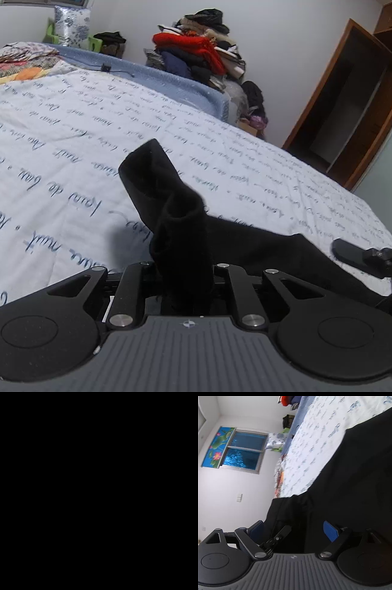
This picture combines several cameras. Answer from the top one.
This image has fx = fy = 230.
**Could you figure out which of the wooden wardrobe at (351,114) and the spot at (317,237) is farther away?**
Ranking the wooden wardrobe at (351,114) and the spot at (317,237) by depth, the farther comes out as the wooden wardrobe at (351,114).

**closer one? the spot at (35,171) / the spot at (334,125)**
In the depth comparison of the spot at (35,171) and the spot at (334,125), the closer one is the spot at (35,171).

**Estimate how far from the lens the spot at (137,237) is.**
In camera coordinates, the spot at (137,237) has a depth of 8.5 inches.

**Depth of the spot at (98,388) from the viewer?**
Along the camera's viewing axis, the spot at (98,388) is 1.3 inches out.

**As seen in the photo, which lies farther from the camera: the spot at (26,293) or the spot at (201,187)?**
Of the pair the spot at (26,293) and the spot at (201,187), the one farther out is the spot at (201,187).

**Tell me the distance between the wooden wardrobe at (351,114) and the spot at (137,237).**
The wooden wardrobe at (351,114) and the spot at (137,237) are 145.1 inches apart.

